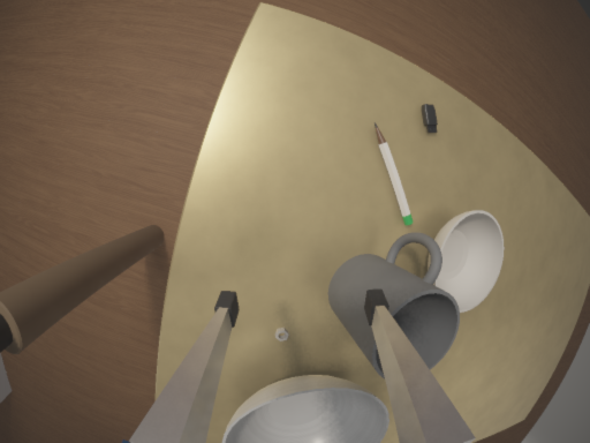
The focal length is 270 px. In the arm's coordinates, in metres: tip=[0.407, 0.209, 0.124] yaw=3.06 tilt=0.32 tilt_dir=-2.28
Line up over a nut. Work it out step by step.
Nut: pixel (281, 337)
Spot straight below the gripper: (278, 253)
Offset right in the picture ≈ -0.001 m
Offset up in the picture ≈ -0.094 m
Picture right, in the arm's axes = (cos(yaw), sin(yaw)) = (cos(3.06), sin(3.06)) = (-0.997, 0.082)
Picture up, in the arm's axes = (-sin(yaw), cos(yaw)) = (-0.082, -0.997)
Move = offset right × picture right + offset up × picture up = -0.001 × (-0.997, 0.082) + (-0.094) × (-0.082, -0.997) = (0.009, 0.094) m
New position = tip + move = (0.407, 0.209) + (0.009, 0.094) = (0.416, 0.303) m
Length of the move = √(0.009² + 0.094²) = 0.094 m
Lined up to begin with (within 0.02 m)? 0.094 ≥ 0.02, so no
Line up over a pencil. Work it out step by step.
Pencil: pixel (394, 178)
Spot straight below the gripper: (278, 253)
Offset right in the picture ≈ 0.122 m
Offset up in the picture ≈ 0.074 m
Picture right, in the arm's axes = (cos(yaw), sin(yaw)) = (cos(3.06), sin(3.06)) = (-0.997, 0.082)
Picture up, in the arm's axes = (-sin(yaw), cos(yaw)) = (-0.082, -0.997)
Move = offset right × picture right + offset up × picture up = 0.122 × (-0.997, 0.082) + 0.074 × (-0.082, -0.997) = (-0.128, -0.064) m
New position = tip + move = (0.407, 0.209) + (-0.128, -0.064) = (0.279, 0.145) m
Length of the move = √((-0.128)² + (-0.064)²) = 0.143 m
Lined up to begin with (within 0.02 m)? 0.143 ≥ 0.02, so no
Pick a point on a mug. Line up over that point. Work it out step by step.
Mug: pixel (416, 318)
Spot straight below the gripper: (278, 253)
Offset right in the picture ≈ 0.128 m
Offset up in the picture ≈ -0.063 m
Picture right, in the arm's axes = (cos(yaw), sin(yaw)) = (cos(3.06), sin(3.06)) = (-0.997, 0.082)
Picture up, in the arm's axes = (-sin(yaw), cos(yaw)) = (-0.082, -0.997)
Move = offset right × picture right + offset up × picture up = 0.128 × (-0.997, 0.082) + (-0.063) × (-0.082, -0.997) = (-0.122, 0.073) m
New position = tip + move = (0.407, 0.209) + (-0.122, 0.073) = (0.285, 0.282) m
Length of the move = √((-0.122)² + 0.073²) = 0.142 m
Lined up to begin with (within 0.02 m)? 0.142 ≥ 0.02, so no
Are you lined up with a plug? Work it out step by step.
Plug: pixel (429, 118)
Spot straight below the gripper: (278, 253)
Offset right in the picture ≈ 0.173 m
Offset up in the picture ≈ 0.146 m
Picture right, in the arm's axes = (cos(yaw), sin(yaw)) = (cos(3.06), sin(3.06)) = (-0.997, 0.082)
Picture up, in the arm's axes = (-sin(yaw), cos(yaw)) = (-0.082, -0.997)
Move = offset right × picture right + offset up × picture up = 0.173 × (-0.997, 0.082) + 0.146 × (-0.082, -0.997) = (-0.184, -0.131) m
New position = tip + move = (0.407, 0.209) + (-0.184, -0.131) = (0.223, 0.078) m
Length of the move = √((-0.184)² + (-0.131)²) = 0.226 m
Lined up (within 0.02 m)? 0.226 ≥ 0.02, so no
